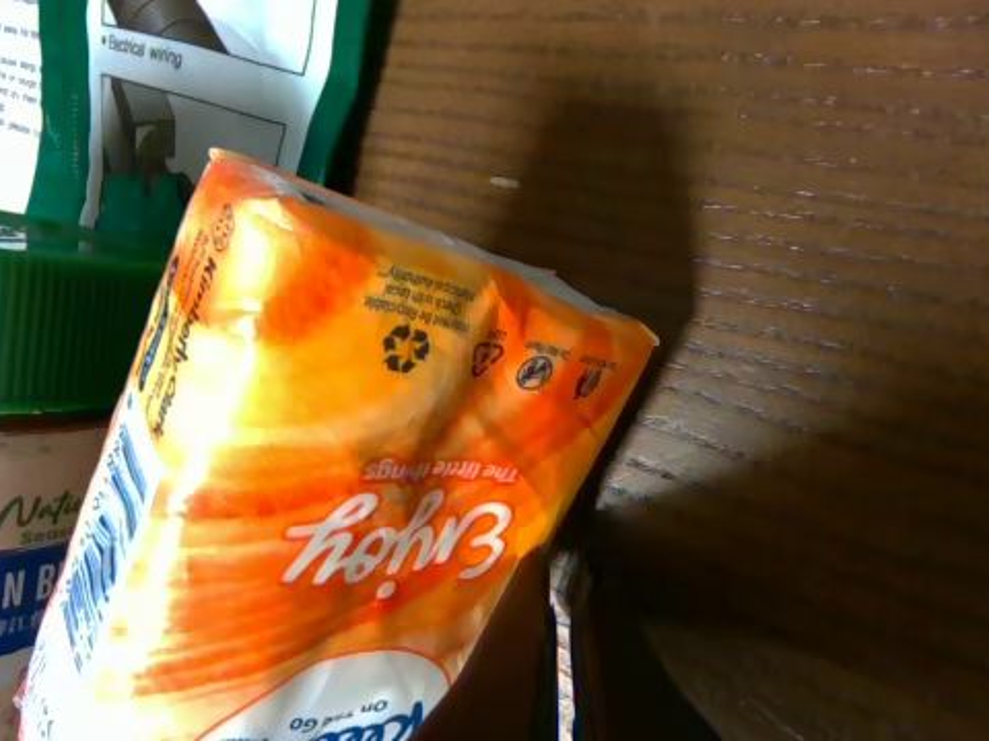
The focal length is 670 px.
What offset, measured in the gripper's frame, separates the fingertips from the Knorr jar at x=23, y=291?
Left: 68 mm; up: 44 mm; forward: 10 mm

